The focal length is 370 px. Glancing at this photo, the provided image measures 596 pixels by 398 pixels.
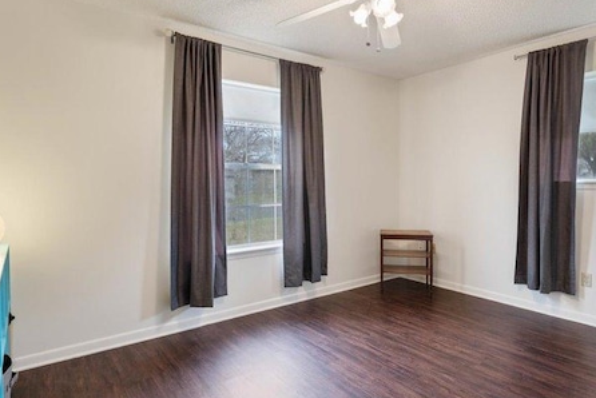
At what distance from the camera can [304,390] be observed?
7.67 feet

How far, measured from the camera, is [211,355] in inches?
111

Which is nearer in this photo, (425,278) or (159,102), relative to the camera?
(159,102)

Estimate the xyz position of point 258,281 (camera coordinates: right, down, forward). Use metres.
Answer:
(-0.39, 0.82, 3.74)

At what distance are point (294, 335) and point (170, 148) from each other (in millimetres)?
1904

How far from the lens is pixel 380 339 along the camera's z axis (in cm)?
303

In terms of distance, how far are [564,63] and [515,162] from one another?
1000 millimetres

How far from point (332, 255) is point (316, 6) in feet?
8.68

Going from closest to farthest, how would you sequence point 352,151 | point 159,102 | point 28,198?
1. point 28,198
2. point 159,102
3. point 352,151

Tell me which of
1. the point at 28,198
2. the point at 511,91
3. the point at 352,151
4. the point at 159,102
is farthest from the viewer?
the point at 352,151

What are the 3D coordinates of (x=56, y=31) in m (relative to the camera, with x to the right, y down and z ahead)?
(-1.75, -1.22, 2.66)

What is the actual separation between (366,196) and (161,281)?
2.59 m

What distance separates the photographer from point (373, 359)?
270cm

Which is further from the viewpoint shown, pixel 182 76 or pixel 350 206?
pixel 350 206

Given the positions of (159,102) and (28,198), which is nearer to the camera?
(28,198)

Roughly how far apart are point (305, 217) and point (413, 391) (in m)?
2.01

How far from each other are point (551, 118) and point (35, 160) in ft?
13.9

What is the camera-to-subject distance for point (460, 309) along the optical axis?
3.68 meters

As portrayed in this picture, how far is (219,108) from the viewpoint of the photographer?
10.7ft

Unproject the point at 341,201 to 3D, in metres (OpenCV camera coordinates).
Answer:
(0.53, 0.02, 4.36)

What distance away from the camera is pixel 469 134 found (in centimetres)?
410

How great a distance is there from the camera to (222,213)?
10.8 ft

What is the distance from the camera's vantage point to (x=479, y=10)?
2800mm
